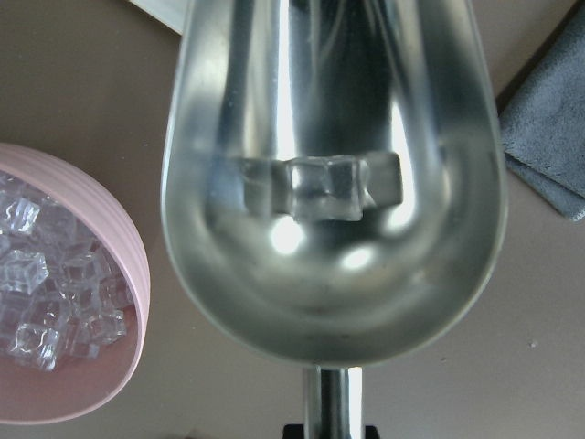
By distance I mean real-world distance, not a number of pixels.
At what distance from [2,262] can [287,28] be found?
0.842 feet

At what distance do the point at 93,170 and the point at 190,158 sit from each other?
0.729 feet

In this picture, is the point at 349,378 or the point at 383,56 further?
the point at 383,56

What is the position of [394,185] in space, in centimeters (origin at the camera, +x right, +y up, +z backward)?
(3.1, 1.0, -12.9)

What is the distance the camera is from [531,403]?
0.41 m

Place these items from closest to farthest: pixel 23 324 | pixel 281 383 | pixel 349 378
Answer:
pixel 349 378 < pixel 23 324 < pixel 281 383

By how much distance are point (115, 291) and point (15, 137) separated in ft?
0.43

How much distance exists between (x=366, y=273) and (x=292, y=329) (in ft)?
0.09

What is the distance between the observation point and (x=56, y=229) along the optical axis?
0.27 meters

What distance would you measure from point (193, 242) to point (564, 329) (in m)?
0.38

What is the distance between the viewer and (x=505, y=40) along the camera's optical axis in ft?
0.89

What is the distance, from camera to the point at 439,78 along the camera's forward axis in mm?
143

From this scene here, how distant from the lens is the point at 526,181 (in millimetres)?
308

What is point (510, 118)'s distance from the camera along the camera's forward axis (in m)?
0.27

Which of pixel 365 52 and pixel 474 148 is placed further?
pixel 474 148

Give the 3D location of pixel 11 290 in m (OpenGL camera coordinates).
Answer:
(-0.192, -0.049, -0.286)

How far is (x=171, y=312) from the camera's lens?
36.8cm

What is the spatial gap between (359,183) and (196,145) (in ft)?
0.16

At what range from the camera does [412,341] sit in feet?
0.41

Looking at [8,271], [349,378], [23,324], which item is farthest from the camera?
[23,324]

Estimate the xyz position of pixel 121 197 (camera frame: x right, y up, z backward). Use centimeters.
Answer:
(-13.1, 1.6, -32.1)

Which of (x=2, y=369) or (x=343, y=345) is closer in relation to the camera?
(x=343, y=345)

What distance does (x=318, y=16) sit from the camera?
13.2 centimetres
